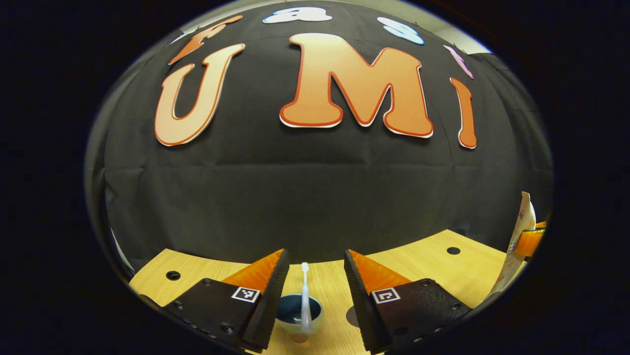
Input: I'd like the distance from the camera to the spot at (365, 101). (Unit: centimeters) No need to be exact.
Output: 28cm
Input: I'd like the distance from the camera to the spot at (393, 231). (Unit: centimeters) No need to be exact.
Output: 40cm
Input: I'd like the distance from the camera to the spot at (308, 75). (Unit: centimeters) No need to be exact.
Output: 25cm
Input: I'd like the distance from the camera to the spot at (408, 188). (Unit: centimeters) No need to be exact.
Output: 36cm
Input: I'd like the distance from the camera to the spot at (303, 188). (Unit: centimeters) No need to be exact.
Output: 33cm
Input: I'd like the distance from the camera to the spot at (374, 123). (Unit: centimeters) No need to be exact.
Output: 30cm
